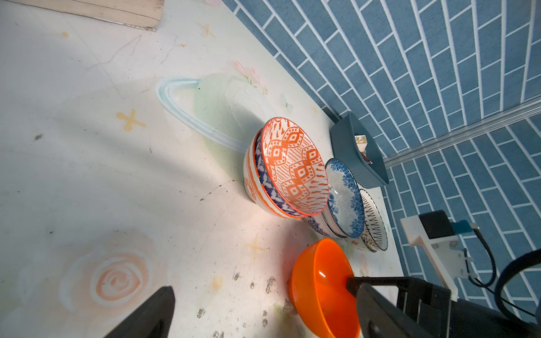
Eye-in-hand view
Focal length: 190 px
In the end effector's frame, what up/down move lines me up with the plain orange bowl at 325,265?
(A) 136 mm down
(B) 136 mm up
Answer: (A) 136 mm down
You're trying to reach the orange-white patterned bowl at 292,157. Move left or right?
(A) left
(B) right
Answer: (B) right
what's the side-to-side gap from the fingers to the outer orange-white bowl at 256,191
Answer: 9 mm left
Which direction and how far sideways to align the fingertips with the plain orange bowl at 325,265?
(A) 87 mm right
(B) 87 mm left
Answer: (A) 87 mm right
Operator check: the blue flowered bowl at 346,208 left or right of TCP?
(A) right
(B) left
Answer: (A) right
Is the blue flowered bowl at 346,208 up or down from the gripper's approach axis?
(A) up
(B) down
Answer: (B) down
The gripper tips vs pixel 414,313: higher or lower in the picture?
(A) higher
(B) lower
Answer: (A) higher
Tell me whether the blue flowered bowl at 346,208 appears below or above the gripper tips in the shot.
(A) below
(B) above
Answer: (B) above
